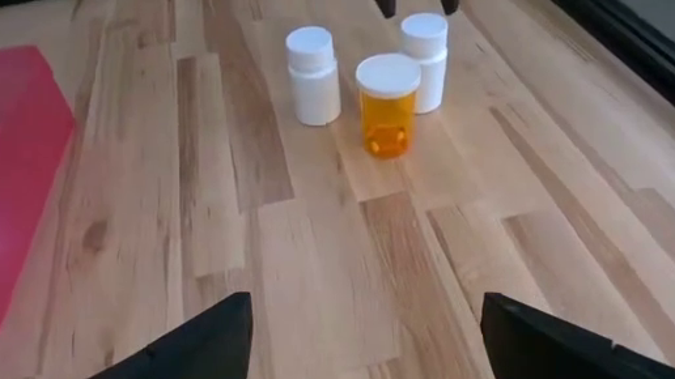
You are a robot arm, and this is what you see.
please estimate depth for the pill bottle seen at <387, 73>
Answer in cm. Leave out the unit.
29.4
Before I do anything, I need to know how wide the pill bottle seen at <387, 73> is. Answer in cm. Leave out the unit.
3.7
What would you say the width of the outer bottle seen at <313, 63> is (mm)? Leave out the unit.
37
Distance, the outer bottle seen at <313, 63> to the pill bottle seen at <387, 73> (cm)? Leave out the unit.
6.1
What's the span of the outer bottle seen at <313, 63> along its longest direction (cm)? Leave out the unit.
7.7
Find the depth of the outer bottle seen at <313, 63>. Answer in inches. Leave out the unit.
12.6
